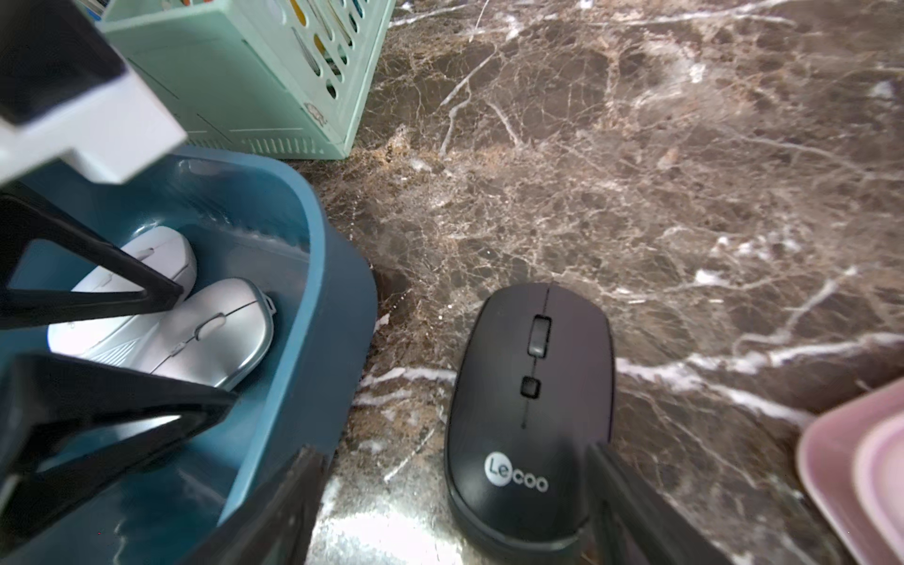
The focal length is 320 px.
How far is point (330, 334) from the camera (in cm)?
11.7
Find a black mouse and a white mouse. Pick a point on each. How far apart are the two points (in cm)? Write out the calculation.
Black mouse: pixel (535, 383), depth: about 11.4 cm
White mouse: pixel (101, 340), depth: about 17.4 cm
Difference in the image plane: about 22.2 cm
Depth difference = 17.4 - 11.4 = 6.0 cm
Total distance = sqrt(difference in the image plane^2 + depth difference^2) = sqrt(22.2^2 + 6.0^2) = 23.0 cm
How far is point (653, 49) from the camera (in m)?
0.168
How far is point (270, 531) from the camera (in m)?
0.069
